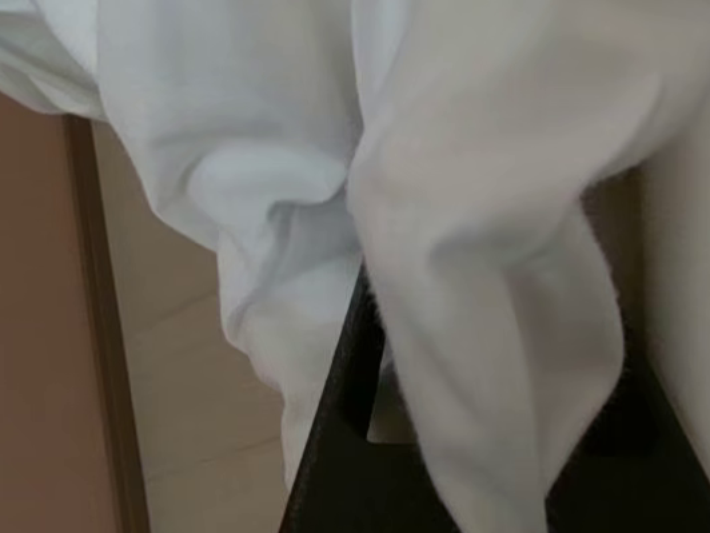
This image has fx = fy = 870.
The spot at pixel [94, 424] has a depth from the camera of 118.7 cm.
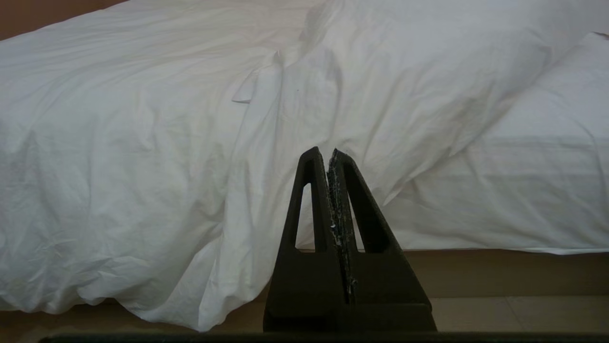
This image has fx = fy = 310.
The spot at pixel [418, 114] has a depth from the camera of 39.4 cm.
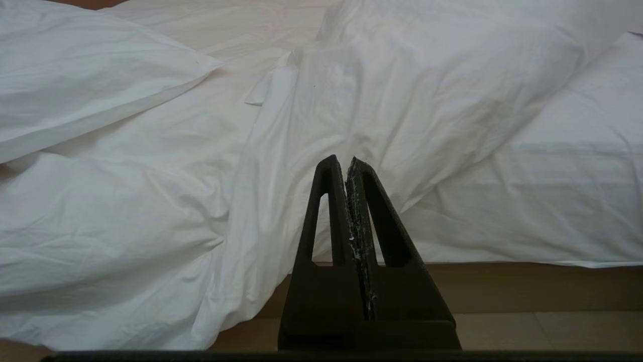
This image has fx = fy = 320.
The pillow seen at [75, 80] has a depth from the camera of 38.6 cm.
